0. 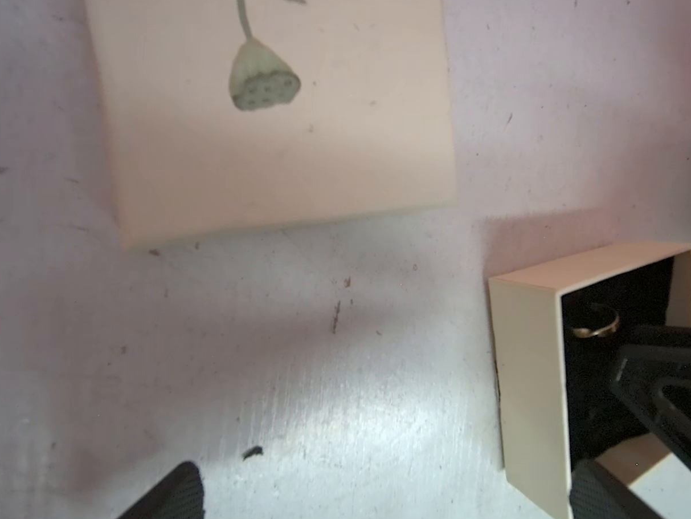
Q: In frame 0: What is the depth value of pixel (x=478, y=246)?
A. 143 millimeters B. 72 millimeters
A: A.
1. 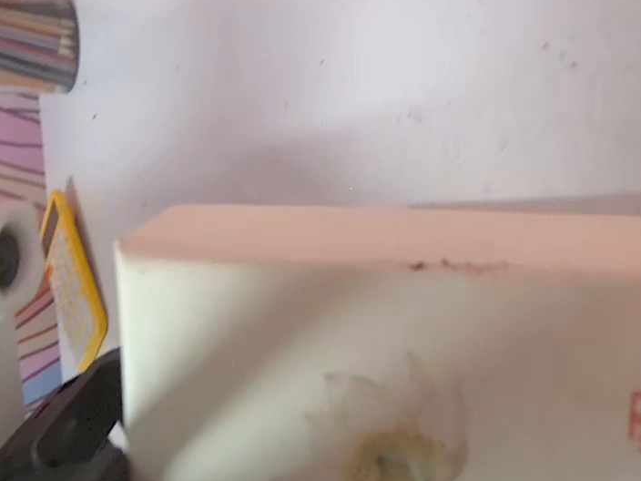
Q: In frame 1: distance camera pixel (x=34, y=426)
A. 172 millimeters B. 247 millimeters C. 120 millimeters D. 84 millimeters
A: B.
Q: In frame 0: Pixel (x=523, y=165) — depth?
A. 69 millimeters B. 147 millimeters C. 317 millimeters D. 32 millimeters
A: B.
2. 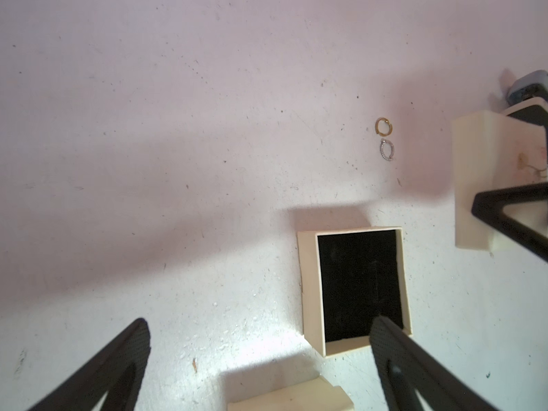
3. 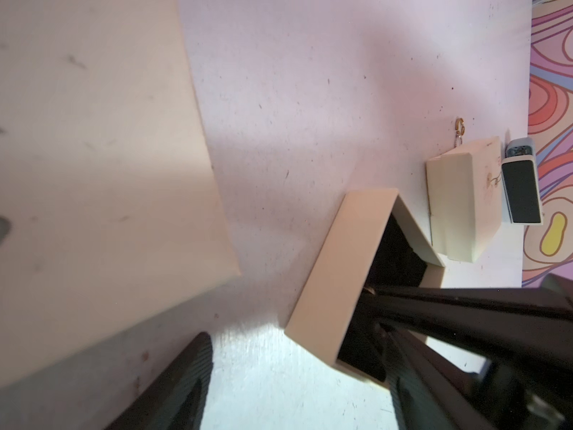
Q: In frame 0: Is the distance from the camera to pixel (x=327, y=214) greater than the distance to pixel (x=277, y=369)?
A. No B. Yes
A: A.
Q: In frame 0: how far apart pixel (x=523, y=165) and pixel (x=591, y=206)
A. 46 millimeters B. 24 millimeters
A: A.
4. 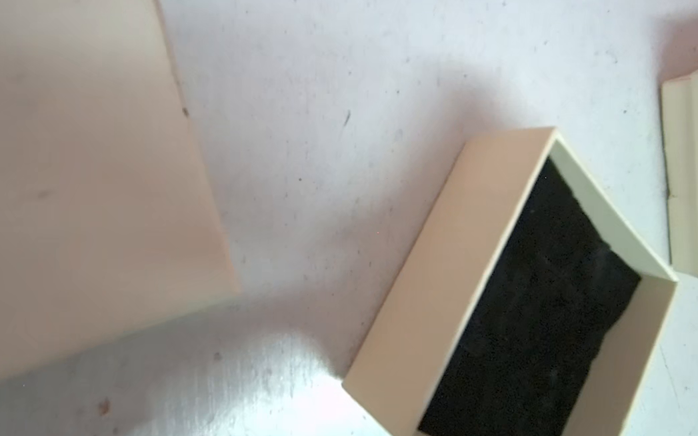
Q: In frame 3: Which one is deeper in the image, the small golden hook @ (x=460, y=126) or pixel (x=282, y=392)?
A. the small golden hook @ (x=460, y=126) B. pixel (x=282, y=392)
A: A.
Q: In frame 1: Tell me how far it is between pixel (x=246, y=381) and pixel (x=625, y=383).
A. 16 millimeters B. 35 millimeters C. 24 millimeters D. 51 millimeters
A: D.
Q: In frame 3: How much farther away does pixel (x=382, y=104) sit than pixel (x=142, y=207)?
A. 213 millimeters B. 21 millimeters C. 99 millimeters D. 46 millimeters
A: C.
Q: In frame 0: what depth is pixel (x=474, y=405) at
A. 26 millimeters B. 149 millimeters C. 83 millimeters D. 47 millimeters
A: B.
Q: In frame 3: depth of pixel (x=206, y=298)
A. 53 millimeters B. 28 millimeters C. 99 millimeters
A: C.
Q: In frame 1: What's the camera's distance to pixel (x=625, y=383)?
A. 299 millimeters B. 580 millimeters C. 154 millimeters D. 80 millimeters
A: D.
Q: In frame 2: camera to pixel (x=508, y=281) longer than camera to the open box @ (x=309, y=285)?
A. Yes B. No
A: A.
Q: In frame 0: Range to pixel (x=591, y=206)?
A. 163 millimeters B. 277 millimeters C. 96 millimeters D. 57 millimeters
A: A.
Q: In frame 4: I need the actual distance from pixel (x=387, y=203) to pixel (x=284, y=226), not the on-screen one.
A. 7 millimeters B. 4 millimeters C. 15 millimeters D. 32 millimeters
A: D.
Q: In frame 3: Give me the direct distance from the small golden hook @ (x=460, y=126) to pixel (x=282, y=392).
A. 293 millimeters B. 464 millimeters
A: A.
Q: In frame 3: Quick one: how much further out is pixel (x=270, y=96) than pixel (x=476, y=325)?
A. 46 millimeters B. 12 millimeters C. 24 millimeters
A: C.
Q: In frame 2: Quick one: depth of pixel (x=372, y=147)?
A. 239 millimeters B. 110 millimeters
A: A.
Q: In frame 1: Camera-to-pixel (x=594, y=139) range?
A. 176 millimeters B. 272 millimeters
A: A.
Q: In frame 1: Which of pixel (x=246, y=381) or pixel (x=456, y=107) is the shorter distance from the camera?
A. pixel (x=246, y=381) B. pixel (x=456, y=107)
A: A.
